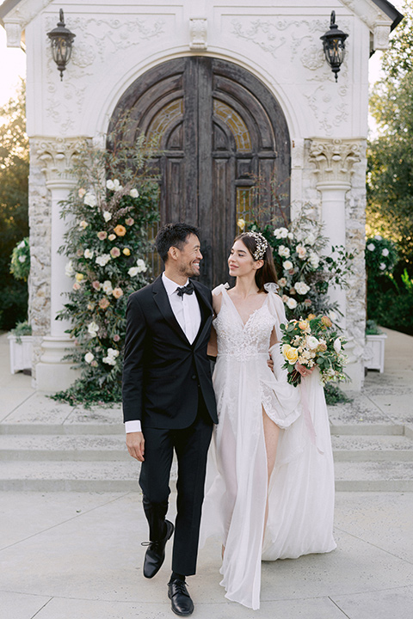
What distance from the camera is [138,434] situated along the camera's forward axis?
3543 millimetres

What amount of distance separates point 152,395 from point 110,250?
13.3 ft

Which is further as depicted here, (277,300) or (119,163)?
(119,163)

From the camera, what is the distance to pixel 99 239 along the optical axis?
7469 millimetres

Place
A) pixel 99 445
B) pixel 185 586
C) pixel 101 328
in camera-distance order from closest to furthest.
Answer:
pixel 185 586 → pixel 99 445 → pixel 101 328

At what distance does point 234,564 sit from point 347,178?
543cm

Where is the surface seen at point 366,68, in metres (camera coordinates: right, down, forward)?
(1.85, -2.79, 8.03)

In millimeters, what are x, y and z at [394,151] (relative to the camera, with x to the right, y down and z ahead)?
(4609, -3871, 17047)

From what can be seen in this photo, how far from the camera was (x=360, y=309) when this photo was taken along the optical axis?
8438 mm

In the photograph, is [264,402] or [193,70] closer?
[264,402]

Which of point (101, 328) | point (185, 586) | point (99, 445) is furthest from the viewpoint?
point (101, 328)

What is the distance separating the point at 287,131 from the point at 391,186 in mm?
9813

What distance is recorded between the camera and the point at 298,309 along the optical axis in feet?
24.6

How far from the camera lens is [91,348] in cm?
772

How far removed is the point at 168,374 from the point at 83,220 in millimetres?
4320

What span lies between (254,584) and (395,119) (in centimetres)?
1591

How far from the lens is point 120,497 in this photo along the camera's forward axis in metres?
5.38

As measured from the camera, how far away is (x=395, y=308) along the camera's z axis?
17172mm

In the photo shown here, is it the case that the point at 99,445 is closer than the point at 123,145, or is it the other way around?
the point at 99,445

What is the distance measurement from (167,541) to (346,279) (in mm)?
4861

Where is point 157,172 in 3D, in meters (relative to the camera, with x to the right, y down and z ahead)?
(-0.57, -1.62, 8.20)

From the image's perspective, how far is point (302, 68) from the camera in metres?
8.02

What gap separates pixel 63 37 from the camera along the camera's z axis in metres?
7.62
